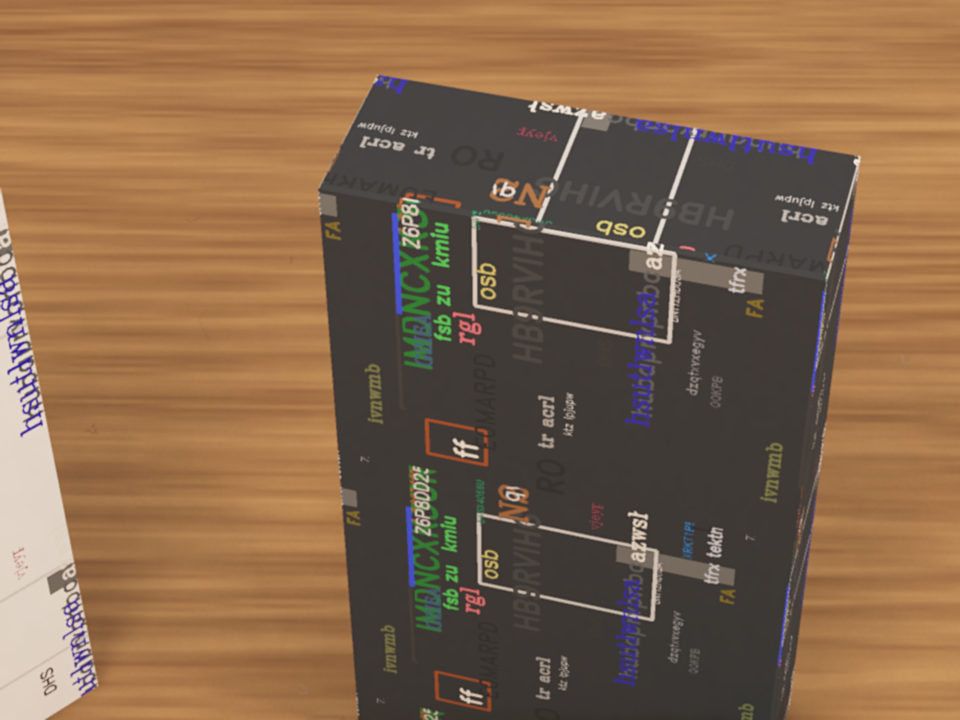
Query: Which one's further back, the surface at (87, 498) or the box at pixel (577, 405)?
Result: The surface at (87, 498).
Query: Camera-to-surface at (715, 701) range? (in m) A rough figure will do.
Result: 0.50 metres.
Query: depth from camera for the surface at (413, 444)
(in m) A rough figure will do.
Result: 0.47 metres.
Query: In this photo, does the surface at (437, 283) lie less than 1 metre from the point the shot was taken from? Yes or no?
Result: Yes.
